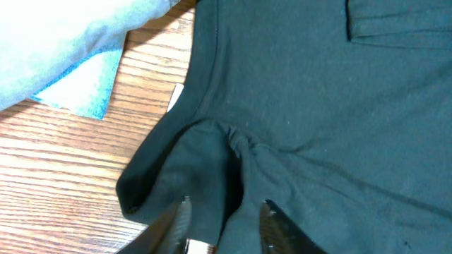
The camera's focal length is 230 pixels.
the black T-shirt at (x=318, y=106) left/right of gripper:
Right.
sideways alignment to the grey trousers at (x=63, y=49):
Left by 0.09 meters.
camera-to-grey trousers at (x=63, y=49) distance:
0.13 meters.
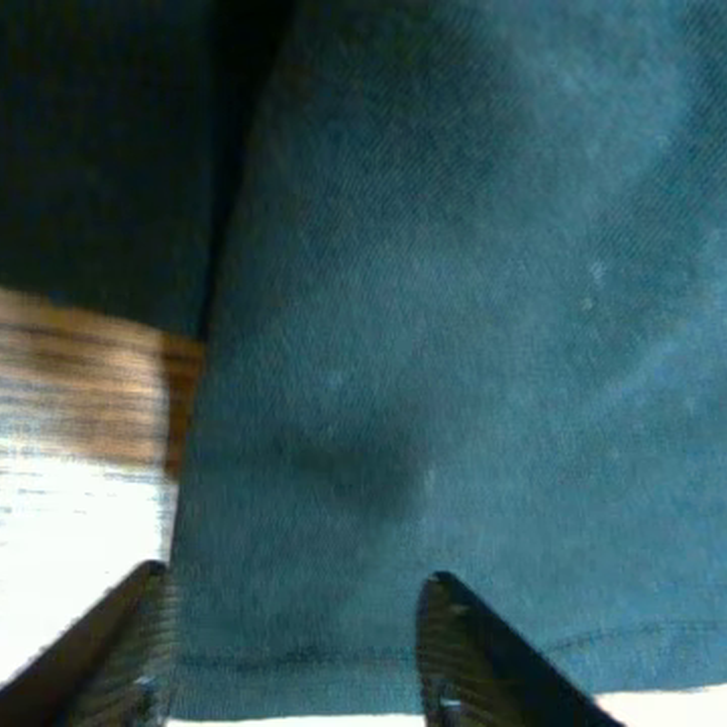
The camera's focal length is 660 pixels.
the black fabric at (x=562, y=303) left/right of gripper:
Right.
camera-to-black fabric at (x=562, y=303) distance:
0.11 meters.
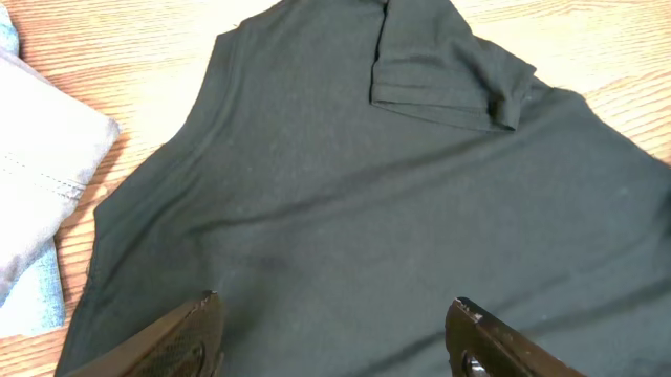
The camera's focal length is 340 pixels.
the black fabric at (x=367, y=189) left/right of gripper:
Right.
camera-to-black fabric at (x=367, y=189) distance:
0.31 meters.
